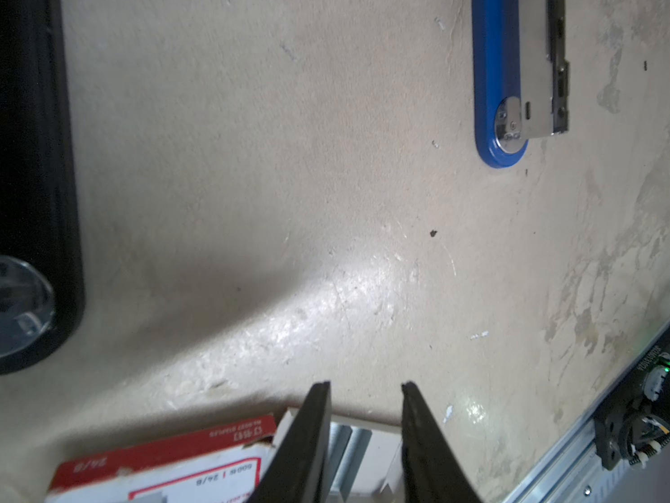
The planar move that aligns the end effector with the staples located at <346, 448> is 1 centimeter to the left and 7 centimeters down.
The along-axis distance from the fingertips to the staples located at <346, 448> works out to 3 centimeters.
